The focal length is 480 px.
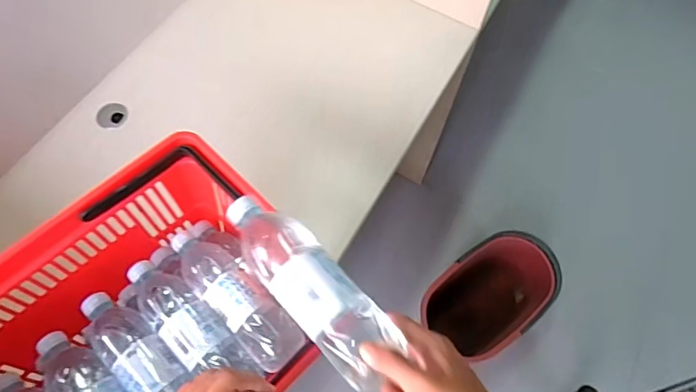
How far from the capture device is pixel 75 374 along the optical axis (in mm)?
552

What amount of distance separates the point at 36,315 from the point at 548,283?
1197mm

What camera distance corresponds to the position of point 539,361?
1.375 meters

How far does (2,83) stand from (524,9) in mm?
1929

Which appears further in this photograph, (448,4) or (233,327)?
(448,4)

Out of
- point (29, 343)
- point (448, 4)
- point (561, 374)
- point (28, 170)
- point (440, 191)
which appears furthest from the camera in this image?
point (440, 191)

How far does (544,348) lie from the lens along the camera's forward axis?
1.383m

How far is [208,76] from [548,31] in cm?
220.1

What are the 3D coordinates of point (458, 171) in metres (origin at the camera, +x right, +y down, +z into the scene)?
(0.384, -0.087, 1.675)

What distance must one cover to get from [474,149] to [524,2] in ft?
2.710

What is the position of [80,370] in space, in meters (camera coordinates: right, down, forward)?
(-0.308, 0.201, 0.557)

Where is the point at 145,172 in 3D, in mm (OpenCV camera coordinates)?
(-249, -29, 593)

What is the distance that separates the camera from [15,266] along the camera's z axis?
0.545 meters

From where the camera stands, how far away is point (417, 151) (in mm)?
1485

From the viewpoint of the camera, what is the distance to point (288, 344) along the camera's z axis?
0.586 meters

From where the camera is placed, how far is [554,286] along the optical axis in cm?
132.6

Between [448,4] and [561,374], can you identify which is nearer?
[448,4]

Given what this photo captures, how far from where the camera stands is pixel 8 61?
2.844 feet

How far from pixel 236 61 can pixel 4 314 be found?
2.211ft

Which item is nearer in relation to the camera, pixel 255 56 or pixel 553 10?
pixel 255 56

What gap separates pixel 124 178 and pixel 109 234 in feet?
0.279

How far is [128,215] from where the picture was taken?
616 millimetres

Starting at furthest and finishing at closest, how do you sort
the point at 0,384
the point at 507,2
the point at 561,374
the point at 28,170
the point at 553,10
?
the point at 553,10 > the point at 507,2 > the point at 561,374 > the point at 28,170 > the point at 0,384
